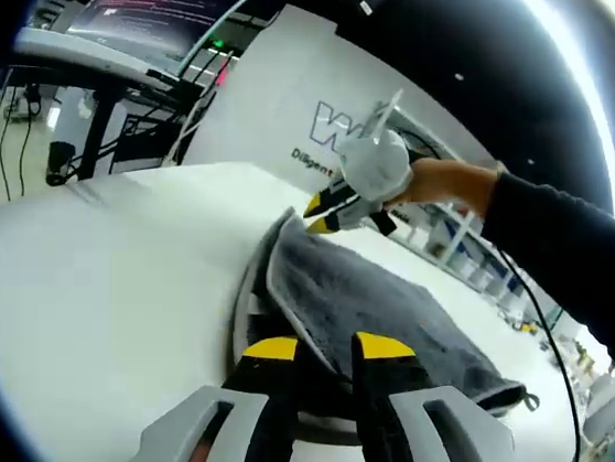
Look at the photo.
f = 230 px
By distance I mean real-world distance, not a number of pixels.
Query: Give an estimate of the distance between the spot at (208, 101) and the spot at (355, 46).
Result: 6.2 feet
Query: Quick one: depth of the spot at (237, 74)?
Result: 6.8 feet
Query: Compare the depth of the spot at (444, 240) and the spot at (341, 34); which is closer to the camera?
Result: The spot at (341, 34)
Query: the depth at the spot at (212, 119)?
Result: 7.2 feet
Query: Estimate, in the real 3D scene, the distance from the spot at (444, 240) to the spot at (237, 74).
Result: 11.4 feet
Query: The spot at (208, 101): how much farther than the spot at (190, 175)?
Result: 5.5 feet
Query: the depth at the spot at (355, 46)?
Result: 7.2 feet
Query: Could you tell me how far apart the spot at (212, 119) and the spot at (190, 175) really are?
Result: 7.5 feet
